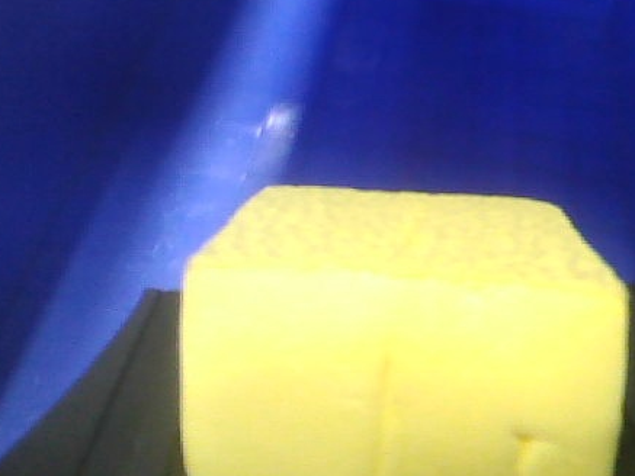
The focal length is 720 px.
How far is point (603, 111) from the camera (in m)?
0.467
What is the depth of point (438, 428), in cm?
8.0
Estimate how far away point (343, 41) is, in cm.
49.3
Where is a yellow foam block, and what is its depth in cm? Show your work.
Location: (394, 351)
Edge pixels: (182, 349), (625, 349)
Span in pixels = 625 - 182 = 443 px
Actual span: about 5.0 cm
Depth = focal length * actual span / span in pixels = 720 * 5.0 / 443 = 8.1 cm
